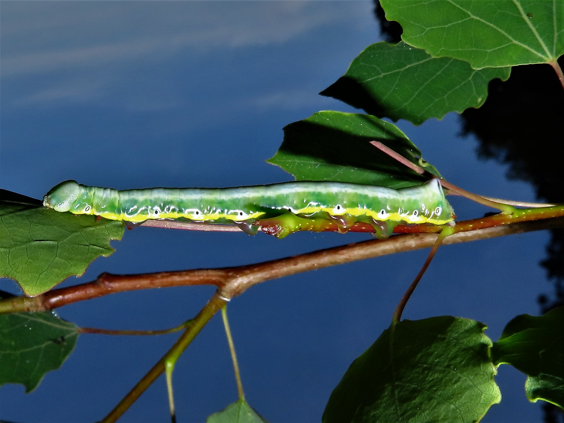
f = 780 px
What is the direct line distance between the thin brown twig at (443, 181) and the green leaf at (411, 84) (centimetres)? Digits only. 2.4
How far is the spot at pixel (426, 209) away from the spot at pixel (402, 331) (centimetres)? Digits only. 1.2
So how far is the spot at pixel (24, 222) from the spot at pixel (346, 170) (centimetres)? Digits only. 3.6
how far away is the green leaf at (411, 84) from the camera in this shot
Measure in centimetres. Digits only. 9.2
